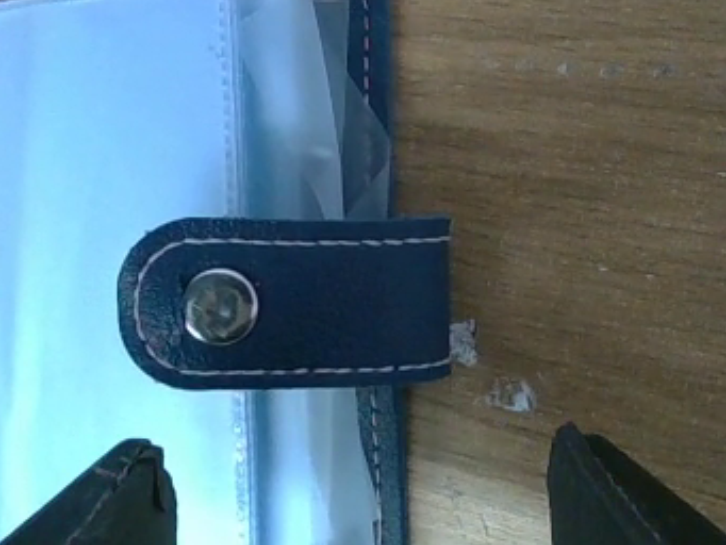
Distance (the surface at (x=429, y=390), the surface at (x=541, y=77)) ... 4.9 cm
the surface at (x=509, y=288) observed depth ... 12.3 cm
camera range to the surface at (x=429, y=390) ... 12.8 cm
